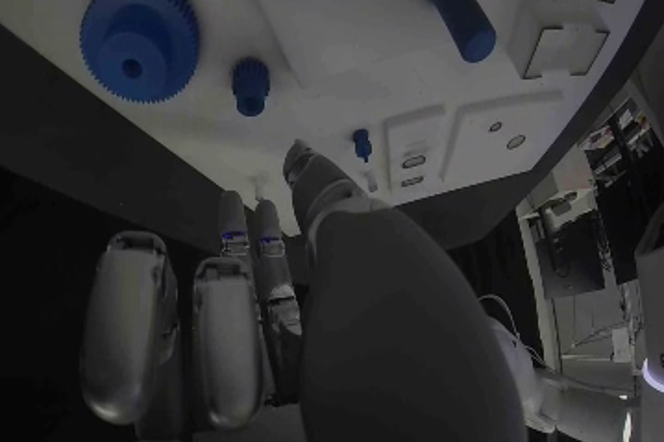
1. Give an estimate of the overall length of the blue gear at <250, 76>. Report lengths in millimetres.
27
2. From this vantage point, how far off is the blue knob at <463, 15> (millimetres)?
69
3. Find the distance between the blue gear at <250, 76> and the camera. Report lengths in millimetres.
119
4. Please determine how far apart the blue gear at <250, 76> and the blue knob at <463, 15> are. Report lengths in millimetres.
106
